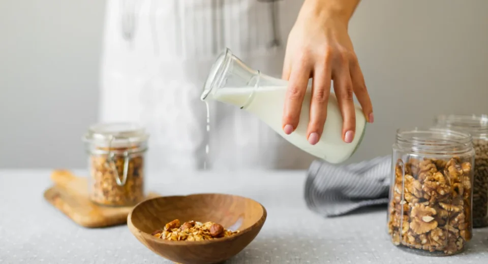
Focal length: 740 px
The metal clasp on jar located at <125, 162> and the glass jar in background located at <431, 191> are forty-one centimetres apart.
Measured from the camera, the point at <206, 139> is one hundred twenty-five centimetres away.
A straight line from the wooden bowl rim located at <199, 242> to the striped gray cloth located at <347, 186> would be thirty-three centimetres long.
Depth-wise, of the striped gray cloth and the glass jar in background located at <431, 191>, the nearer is the glass jar in background.
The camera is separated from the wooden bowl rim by seventy-eight centimetres.
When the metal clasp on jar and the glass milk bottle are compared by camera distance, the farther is the metal clasp on jar.
